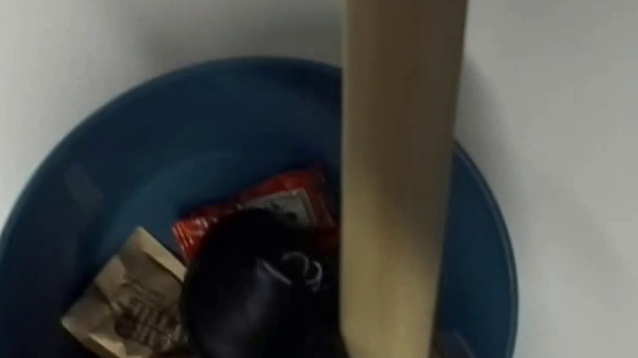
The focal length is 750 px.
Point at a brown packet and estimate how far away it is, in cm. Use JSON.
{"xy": [124, 317], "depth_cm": 27.6}
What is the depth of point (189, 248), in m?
0.279
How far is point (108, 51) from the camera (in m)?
0.271
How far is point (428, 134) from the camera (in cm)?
13.2
